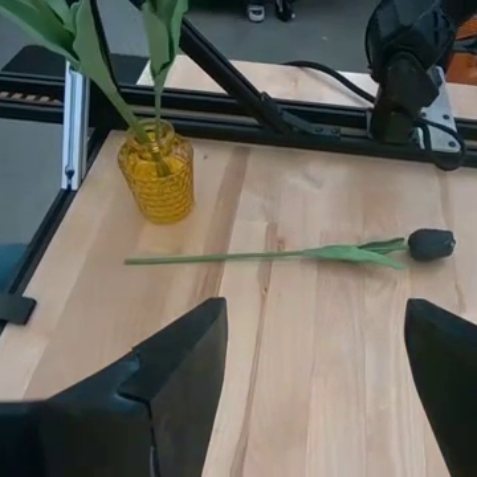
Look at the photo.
Operator: I'm about to grab the yellow vase. How wide is it?
Robot: 6.7 cm.
Operator: Let me know the length of the yellow vase.
Robot: 10.5 cm.
